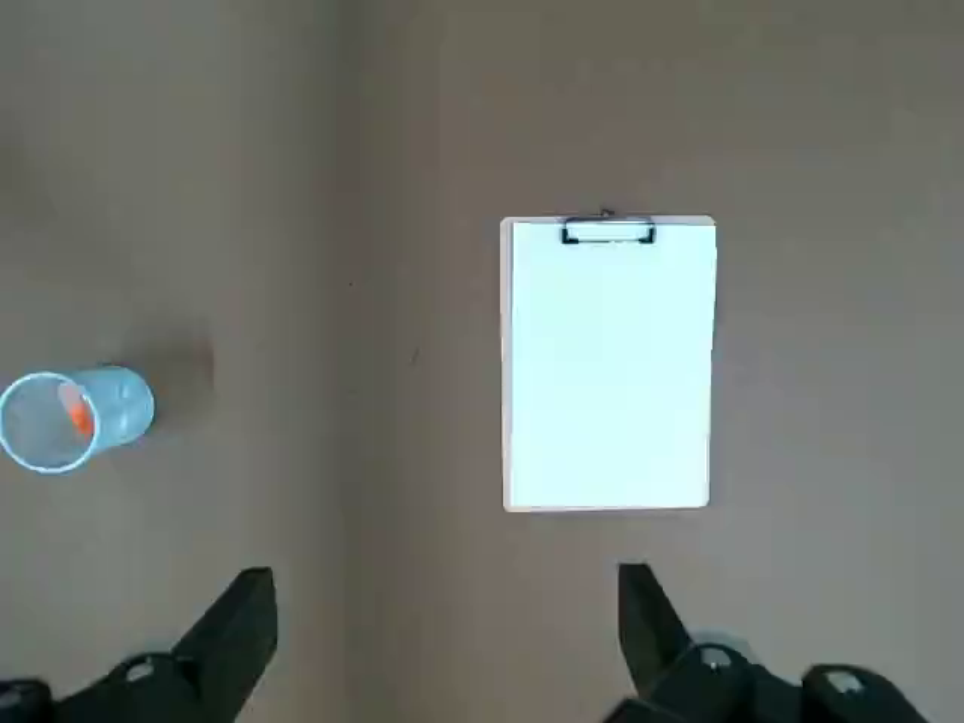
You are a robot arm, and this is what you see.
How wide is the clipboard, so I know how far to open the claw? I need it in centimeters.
22.1 centimetres.
